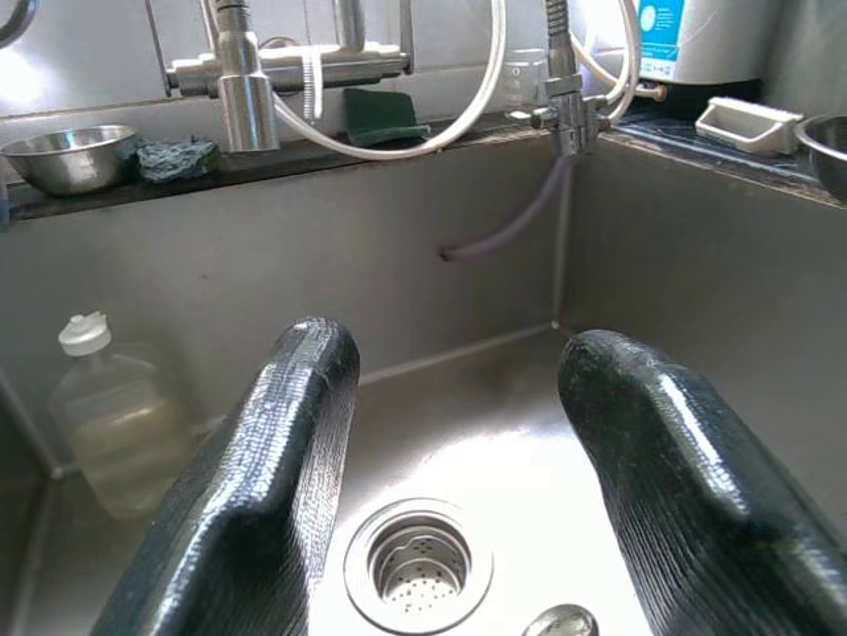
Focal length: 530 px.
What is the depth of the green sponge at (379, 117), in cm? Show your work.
Physical span ~ 6.2 cm
Edges: (346, 117), (414, 117)
Apparent span = 414 - 346 = 68 px
Distance = focal length * physical span / apparent span = 530 * 6.2 / 68 = 48.3 cm
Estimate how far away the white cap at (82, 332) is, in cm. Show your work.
Physical span ~ 2.6 cm
Edges: (78, 316), (89, 353)
Apparent span = sqrt((89 - 78)**2 + (353 - 316)**2) = 39 px
Distance = focal length * physical span / apparent span = 530 * 2.6 / 39 = 35.3 cm
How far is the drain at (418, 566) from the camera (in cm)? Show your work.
Physical span ~ 10.0 cm
Edges: (358, 610), (471, 529)
Apparent span = sqrt((471 - 358)**2 + (610 - 529)**2) = 139 px
Distance = focal length * physical span / apparent span = 530 * 10.0 / 139 = 38.1 cm
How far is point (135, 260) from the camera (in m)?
0.406
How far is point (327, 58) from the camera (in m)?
0.407
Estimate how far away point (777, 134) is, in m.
0.363
